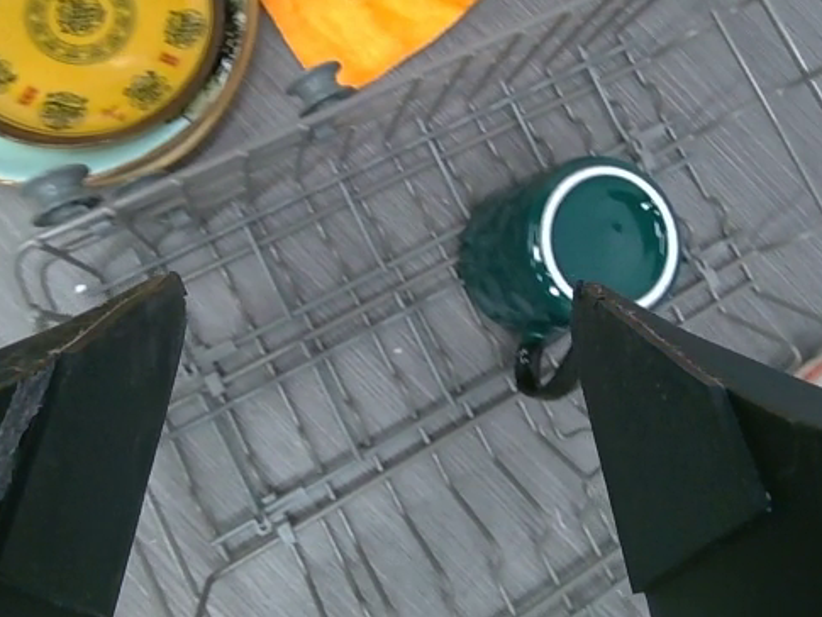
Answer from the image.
<question>After a horizontal flip of this frame, like a selfie preview, where would the mug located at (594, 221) appear: right or left?</question>
<answer>Left</answer>
<question>Should a person facing the camera turn left to look at the mug?</question>
<answer>Yes</answer>
